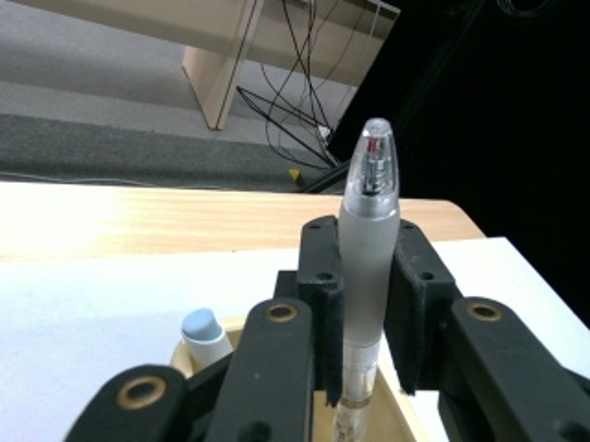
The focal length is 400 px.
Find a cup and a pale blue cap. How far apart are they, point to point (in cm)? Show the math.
Cup: pixel (395, 415), depth ~ 15.5 cm
Pale blue cap: pixel (203, 334), depth ~ 12.9 cm
Offset across the image ~ 7.7 cm
Depth offset = 15.5 - 12.9 = 2.6 cm
Straight-line distance = sqrt(offset across the image**2 + depth offset**2) = sqrt(7.7**2 + 2.6**2) = 8.1 cm
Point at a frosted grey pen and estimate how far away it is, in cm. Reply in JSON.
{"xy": [365, 244], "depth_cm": 8.7}
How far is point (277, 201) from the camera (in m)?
0.442
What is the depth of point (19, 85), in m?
1.401
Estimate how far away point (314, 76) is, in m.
1.784
